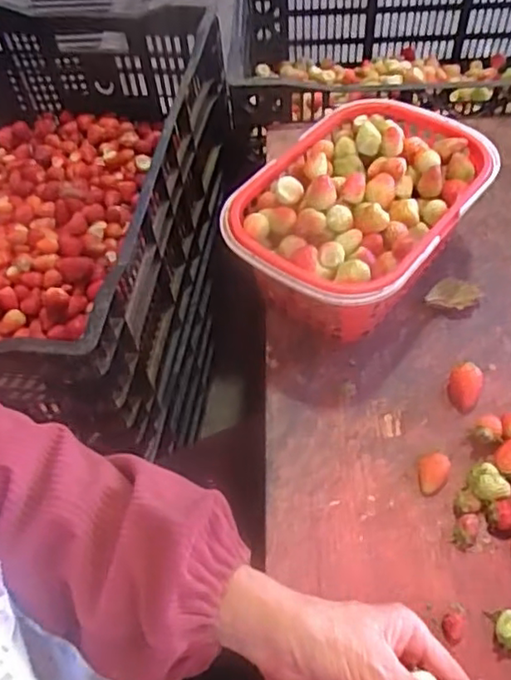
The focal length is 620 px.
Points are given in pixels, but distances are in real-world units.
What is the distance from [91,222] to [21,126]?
0.953 ft

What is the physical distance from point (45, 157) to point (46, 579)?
68.8cm

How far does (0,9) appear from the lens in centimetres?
84.8

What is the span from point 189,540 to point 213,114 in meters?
0.708

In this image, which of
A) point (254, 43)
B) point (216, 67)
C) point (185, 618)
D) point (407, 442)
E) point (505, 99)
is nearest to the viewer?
point (185, 618)

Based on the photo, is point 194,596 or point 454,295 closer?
point 194,596

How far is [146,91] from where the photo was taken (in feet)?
3.059

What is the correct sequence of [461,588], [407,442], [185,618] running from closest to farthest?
[185,618] → [461,588] → [407,442]

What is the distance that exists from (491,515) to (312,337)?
21.0 centimetres

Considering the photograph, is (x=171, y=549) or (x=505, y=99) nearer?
(x=171, y=549)

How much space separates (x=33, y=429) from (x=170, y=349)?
14.28 inches

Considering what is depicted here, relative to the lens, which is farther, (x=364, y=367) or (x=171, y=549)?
(x=364, y=367)

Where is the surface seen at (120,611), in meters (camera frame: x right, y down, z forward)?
(-0.073, 0.146, 0.337)

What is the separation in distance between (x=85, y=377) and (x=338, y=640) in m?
0.313

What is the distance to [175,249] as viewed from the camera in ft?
2.534

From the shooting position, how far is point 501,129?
2.325 feet

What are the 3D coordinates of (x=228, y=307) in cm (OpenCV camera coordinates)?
(-4.2, -5.0, 94.0)

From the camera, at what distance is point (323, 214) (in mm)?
509

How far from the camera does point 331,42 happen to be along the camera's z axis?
1.028m

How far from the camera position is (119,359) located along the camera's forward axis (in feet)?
1.861

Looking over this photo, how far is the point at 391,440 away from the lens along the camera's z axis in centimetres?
49.6

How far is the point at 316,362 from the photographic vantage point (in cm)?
54.1

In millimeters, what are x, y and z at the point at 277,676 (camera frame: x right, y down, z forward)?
(12, 182, 337)
